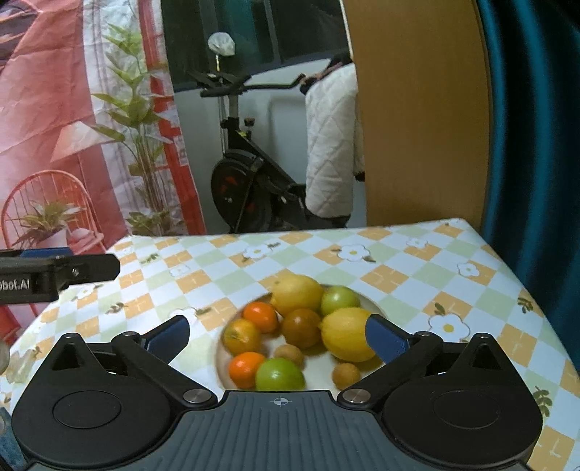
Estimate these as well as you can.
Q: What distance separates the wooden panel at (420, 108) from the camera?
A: around 459 millimetres
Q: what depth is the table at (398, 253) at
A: around 432 millimetres
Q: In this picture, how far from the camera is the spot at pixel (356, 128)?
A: around 739 millimetres
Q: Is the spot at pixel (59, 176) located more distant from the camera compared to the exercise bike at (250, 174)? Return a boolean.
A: false
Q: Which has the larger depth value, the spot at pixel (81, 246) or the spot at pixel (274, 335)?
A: the spot at pixel (81, 246)
